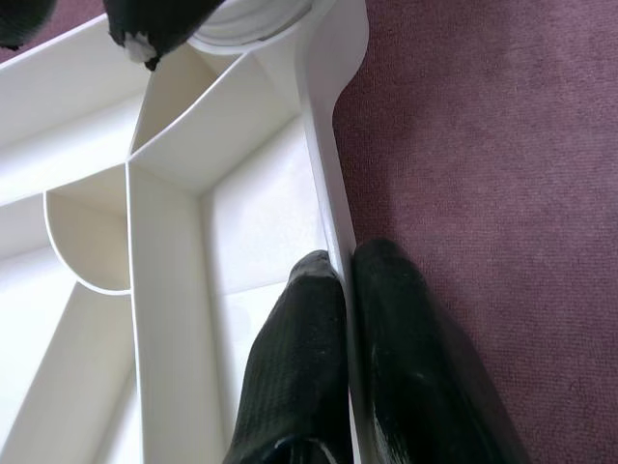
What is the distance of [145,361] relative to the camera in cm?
11.9

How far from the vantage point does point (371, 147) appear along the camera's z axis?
0.148 meters

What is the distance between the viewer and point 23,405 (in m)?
0.152

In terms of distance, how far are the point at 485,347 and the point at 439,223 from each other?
0.041 meters

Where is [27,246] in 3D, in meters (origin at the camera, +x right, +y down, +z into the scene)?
(-0.144, 0.010, 0.199)

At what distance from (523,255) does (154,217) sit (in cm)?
12.4

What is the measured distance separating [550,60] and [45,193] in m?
0.187

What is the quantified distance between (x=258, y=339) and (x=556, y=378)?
89 millimetres

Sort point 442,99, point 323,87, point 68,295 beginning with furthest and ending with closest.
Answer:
point 68,295
point 442,99
point 323,87

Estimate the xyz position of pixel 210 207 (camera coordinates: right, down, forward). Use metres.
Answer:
(-0.042, -0.008, 0.162)

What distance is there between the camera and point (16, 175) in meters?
0.221

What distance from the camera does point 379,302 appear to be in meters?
0.067

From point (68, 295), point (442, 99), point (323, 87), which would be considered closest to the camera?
point (323, 87)

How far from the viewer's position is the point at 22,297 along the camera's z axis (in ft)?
0.659

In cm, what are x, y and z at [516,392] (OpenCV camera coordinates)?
(5.7, 4.6, 11.0)

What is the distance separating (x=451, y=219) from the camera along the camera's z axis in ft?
0.428

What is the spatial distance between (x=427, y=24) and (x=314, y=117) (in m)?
0.087

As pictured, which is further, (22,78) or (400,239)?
(22,78)

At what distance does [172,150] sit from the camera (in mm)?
142

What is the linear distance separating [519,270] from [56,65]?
0.671 ft

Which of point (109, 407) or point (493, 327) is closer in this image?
point (493, 327)

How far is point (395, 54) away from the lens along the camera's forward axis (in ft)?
0.507

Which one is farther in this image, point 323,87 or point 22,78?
point 22,78
